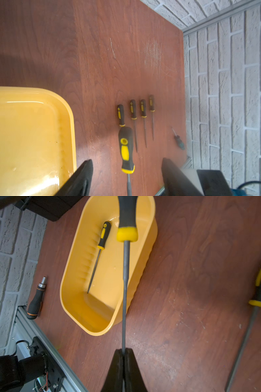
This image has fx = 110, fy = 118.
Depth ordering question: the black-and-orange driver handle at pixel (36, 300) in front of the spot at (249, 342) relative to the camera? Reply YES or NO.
NO.
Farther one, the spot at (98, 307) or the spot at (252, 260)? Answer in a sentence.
The more distant is the spot at (98, 307).
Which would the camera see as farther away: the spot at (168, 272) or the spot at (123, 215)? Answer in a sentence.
The more distant is the spot at (168, 272).
